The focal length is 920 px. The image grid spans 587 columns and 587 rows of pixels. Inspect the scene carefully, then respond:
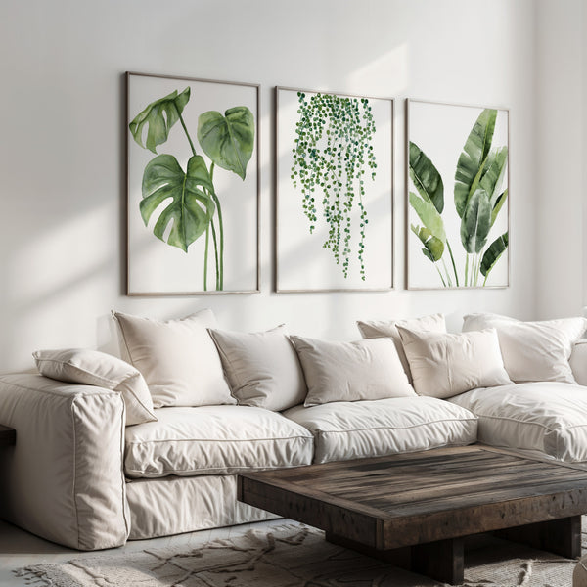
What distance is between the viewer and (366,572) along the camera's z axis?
307 centimetres

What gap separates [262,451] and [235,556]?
0.54 meters

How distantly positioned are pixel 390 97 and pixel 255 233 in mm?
1174

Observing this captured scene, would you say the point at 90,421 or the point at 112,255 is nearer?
the point at 90,421

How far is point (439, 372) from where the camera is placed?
4617 millimetres

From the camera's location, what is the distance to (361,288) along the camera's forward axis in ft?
16.8

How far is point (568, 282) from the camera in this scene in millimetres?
5641

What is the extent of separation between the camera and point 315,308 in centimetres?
496

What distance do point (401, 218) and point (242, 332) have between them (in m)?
1.24

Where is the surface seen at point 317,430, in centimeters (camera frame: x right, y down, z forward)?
(10, 58, 385)

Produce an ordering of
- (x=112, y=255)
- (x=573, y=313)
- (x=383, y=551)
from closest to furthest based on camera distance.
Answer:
(x=383, y=551)
(x=112, y=255)
(x=573, y=313)

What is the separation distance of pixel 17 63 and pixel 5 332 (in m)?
1.21

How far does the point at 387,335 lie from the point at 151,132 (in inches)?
62.8

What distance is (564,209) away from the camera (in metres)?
5.64

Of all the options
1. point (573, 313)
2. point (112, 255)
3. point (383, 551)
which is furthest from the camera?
point (573, 313)

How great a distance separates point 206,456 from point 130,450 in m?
0.31

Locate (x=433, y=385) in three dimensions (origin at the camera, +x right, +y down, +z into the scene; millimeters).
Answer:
(704, 463, 4605)

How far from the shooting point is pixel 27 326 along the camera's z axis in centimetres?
419

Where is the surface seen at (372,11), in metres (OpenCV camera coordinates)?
(0.44, -1.57, 5.12)

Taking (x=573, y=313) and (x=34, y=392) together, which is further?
(x=573, y=313)

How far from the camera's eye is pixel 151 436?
3494 millimetres

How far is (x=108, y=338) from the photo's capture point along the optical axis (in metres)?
4.39
